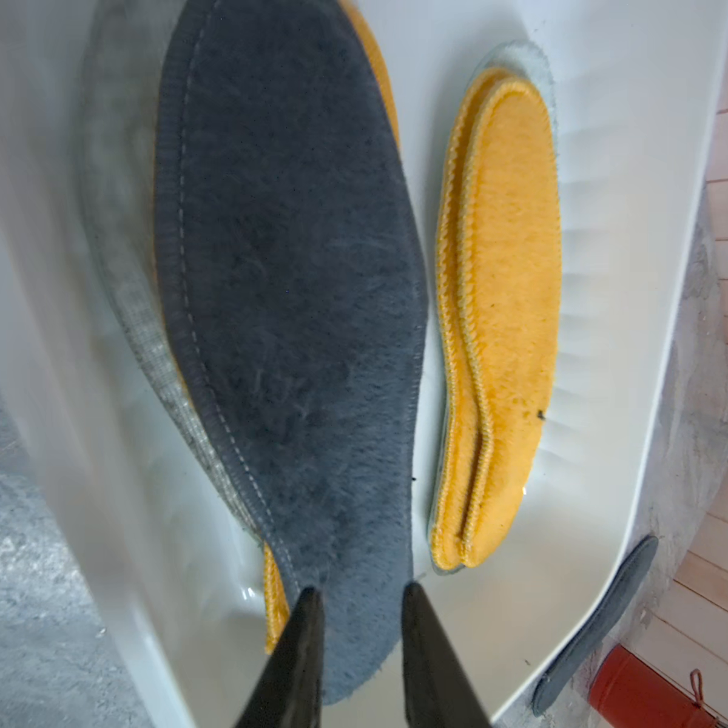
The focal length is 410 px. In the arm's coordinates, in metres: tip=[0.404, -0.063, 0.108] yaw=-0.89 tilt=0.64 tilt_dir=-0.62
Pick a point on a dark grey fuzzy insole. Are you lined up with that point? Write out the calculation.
Dark grey fuzzy insole: pixel (285, 229)
Spot straight below the gripper: (292, 515)
Offset right in the image ≈ 0.005 m
Offset up in the image ≈ 0.078 m
Image right, in the arm's axes = (cos(yaw), sin(yaw)) = (cos(-0.89), sin(-0.89)) = (0.629, -0.777)
Image up, in the arm's axes = (-sin(yaw), cos(yaw)) = (0.777, 0.629)
Move = offset right · image right + offset up · image up = 0.005 · (0.629, -0.777) + 0.078 · (0.777, 0.629) = (0.064, 0.045) m
New position = tip + move = (0.404, -0.063) + (0.064, 0.045) = (0.468, -0.018) m
Distance to move = √(0.064² + 0.045²) = 0.078 m
Lined up (within 0.02 m)? 0.078 ≥ 0.02, so no
